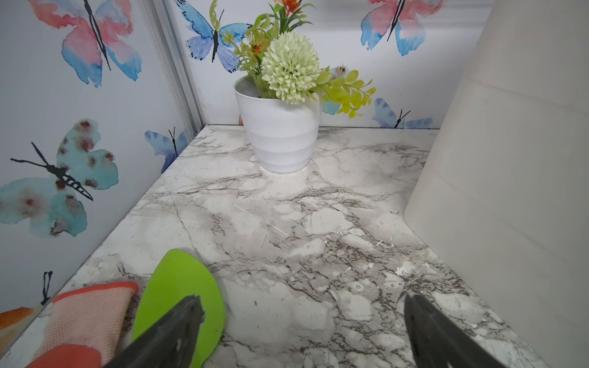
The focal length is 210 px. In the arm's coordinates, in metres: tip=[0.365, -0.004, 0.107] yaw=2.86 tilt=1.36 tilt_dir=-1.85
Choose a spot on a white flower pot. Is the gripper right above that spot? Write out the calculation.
White flower pot: at (280, 137)
Going straight down, the gripper lands at: (299, 367)
Error right in the image ≈ -0.023 m
Error up in the image ≈ 0.213 m
Image right, in the arm's axes = (cos(yaw), sin(yaw)) = (cos(2.86), sin(2.86)) = (-0.961, 0.278)
Image up, in the arm's axes = (-sin(yaw), cos(yaw)) = (-0.278, -0.961)
Move = error right × image right + error up × image up = -0.023 × (-0.961, 0.278) + 0.213 × (-0.278, -0.961) = (-0.037, -0.211) m
Goal = tip + move = (0.365, -0.004) + (-0.037, -0.211) = (0.328, -0.215) m
Length of the move = √((-0.037)² + (-0.211)²) = 0.214 m
Lined up (within 0.02 m)? 0.214 ≥ 0.02, so no
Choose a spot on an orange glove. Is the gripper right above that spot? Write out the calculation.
Orange glove: at (86, 314)
Going straight down, the gripper lands at: (299, 367)
Error right in the image ≈ -0.179 m
Error up in the image ≈ 0.030 m
Image right, in the arm's axes = (cos(yaw), sin(yaw)) = (cos(2.86), sin(2.86)) = (-0.961, 0.278)
Image up, in the arm's axes = (-sin(yaw), cos(yaw)) = (-0.278, -0.961)
Move = error right × image right + error up × image up = -0.179 × (-0.961, 0.278) + 0.030 × (-0.278, -0.961) = (0.164, -0.079) m
Goal = tip + move = (0.365, -0.004) + (0.164, -0.079) = (0.529, -0.083) m
Length of the move = √(0.164² + (-0.079)²) = 0.182 m
Lined up (within 0.02 m)? 0.182 ≥ 0.02, so no
